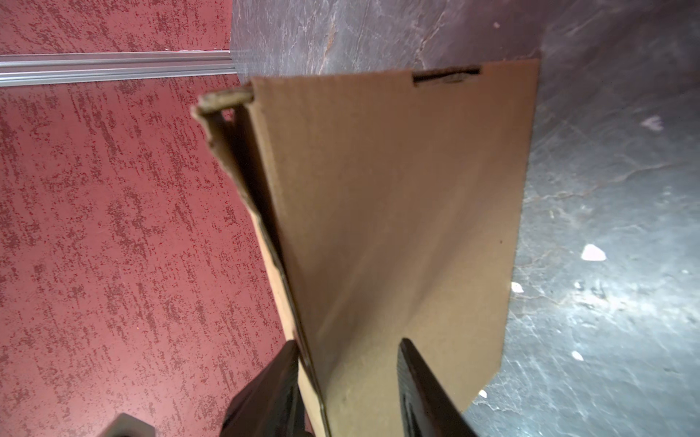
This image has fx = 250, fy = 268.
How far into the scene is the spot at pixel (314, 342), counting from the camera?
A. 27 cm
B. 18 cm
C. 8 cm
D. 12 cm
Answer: C
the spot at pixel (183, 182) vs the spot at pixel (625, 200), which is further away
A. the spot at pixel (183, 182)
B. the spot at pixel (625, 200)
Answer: A
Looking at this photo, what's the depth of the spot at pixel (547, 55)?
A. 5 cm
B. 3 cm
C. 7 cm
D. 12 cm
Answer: D
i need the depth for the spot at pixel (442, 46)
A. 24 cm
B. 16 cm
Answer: B
